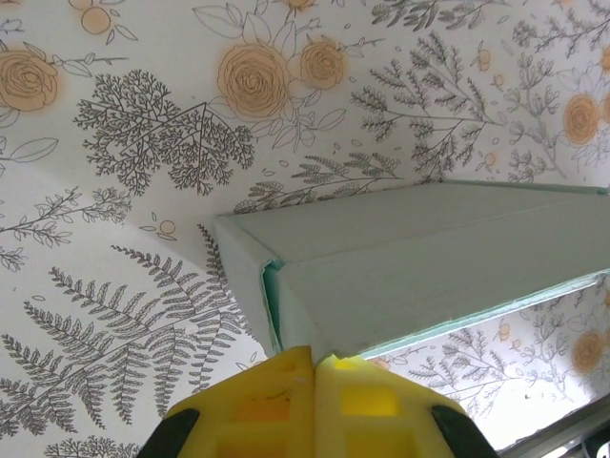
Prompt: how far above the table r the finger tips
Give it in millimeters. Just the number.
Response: 124

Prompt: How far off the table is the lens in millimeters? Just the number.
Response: 207

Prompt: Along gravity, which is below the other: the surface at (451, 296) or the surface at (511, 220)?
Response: surface at (511, 220)

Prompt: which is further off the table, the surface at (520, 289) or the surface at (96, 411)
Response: surface at (520, 289)

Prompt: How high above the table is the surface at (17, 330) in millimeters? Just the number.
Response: 0

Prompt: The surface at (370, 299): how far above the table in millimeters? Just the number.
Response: 118

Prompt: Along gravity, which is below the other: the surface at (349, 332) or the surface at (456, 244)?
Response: surface at (456, 244)

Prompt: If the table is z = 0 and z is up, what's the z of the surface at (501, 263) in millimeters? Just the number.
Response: 117

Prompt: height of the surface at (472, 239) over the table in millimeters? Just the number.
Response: 102

